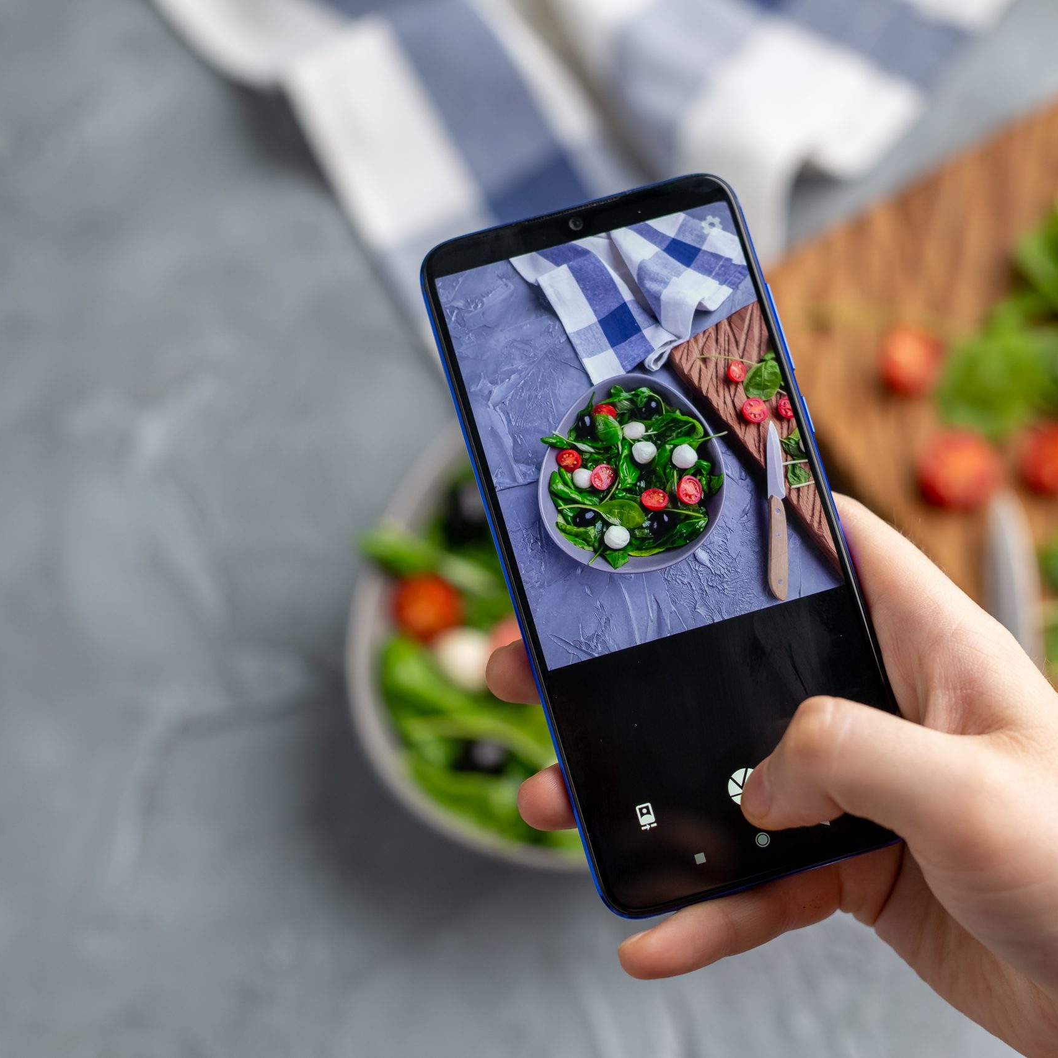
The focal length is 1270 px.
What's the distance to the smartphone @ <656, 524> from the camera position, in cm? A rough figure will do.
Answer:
approx. 30 cm
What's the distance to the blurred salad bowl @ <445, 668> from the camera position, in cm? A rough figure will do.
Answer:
approx. 46 cm
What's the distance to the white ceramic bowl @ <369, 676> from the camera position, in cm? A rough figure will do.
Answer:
approx. 46 cm
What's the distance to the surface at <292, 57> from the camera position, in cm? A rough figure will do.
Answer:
approx. 56 cm
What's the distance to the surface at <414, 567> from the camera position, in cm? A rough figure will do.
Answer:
approx. 46 cm
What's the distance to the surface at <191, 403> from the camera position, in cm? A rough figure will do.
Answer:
approx. 52 cm
